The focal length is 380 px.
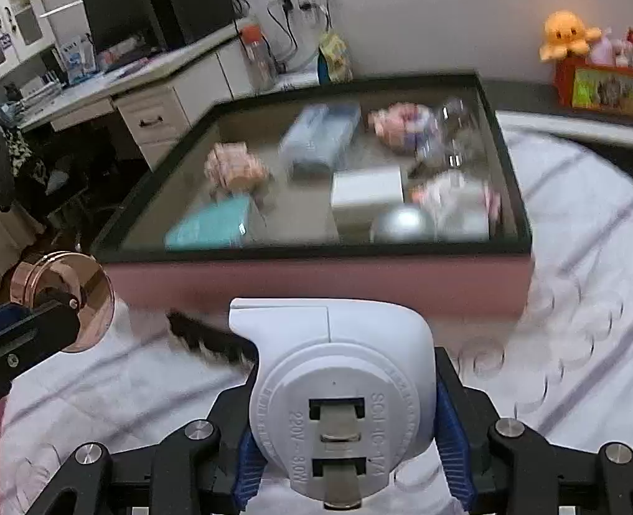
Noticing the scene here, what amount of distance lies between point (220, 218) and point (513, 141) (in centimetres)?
26.4

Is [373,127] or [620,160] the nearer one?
[373,127]

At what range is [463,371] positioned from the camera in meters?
0.180

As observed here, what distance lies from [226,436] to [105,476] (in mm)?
30

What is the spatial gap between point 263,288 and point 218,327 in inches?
1.74

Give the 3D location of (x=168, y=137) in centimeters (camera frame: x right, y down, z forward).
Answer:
(-50.4, -40.3, 118.9)

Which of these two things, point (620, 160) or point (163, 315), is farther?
point (620, 160)

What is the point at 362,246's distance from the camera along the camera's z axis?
18.1cm

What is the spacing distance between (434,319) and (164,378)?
169 millimetres

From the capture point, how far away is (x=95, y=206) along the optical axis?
182.5 centimetres

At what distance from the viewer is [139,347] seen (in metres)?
0.246

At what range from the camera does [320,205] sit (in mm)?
302

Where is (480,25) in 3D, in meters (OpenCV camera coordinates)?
(0.528, -0.778, 1.024)

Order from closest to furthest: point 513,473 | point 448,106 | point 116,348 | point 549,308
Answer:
point 513,473 → point 549,308 → point 116,348 → point 448,106

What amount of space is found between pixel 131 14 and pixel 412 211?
67.05 inches

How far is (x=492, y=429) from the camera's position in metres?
0.072

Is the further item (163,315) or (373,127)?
(373,127)

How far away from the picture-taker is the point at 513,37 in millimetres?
1000

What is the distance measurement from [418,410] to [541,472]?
34 millimetres

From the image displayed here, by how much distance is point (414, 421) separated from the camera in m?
0.083

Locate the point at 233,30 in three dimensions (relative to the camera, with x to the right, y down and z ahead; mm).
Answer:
(-324, -831, 1218)

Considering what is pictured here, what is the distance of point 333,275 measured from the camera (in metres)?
0.196

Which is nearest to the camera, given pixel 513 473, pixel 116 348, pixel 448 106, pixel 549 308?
pixel 513 473
